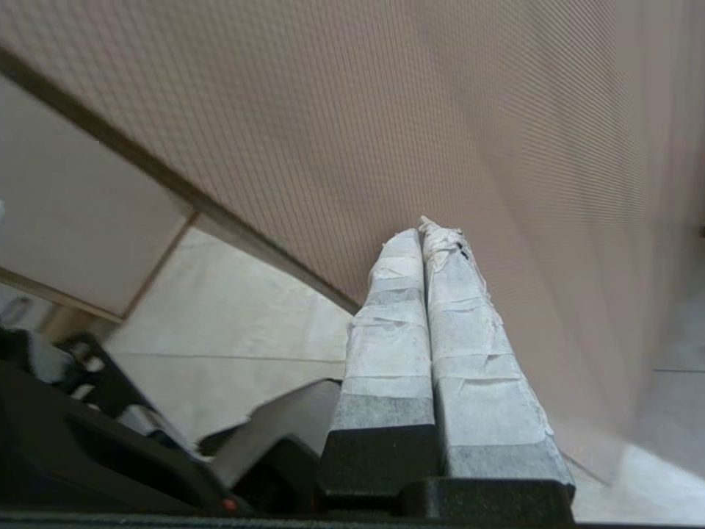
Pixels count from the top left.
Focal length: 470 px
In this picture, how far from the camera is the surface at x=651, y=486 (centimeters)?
roughly 62.9cm
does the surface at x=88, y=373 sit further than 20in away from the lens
yep
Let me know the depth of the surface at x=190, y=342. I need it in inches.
roughly 50.5in
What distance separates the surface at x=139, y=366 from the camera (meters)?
roughly 1.328m
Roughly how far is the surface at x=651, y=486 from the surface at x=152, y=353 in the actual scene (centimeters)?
roughly 120.0cm
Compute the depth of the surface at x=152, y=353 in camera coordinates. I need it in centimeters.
roughly 133.3cm
